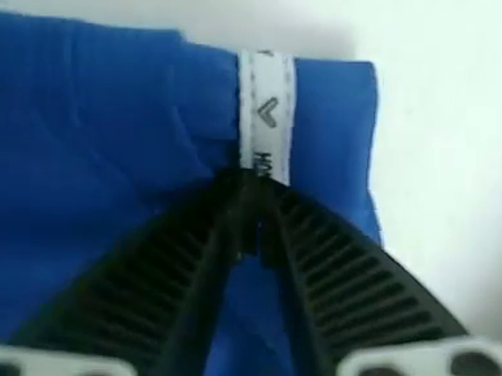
- The small white label @ <266, 70> — how wide is it in reality? Answer in cm.
= 1.0
- How big is the small white label @ <266, 70> along its longest side? Answer in cm.
= 2.6
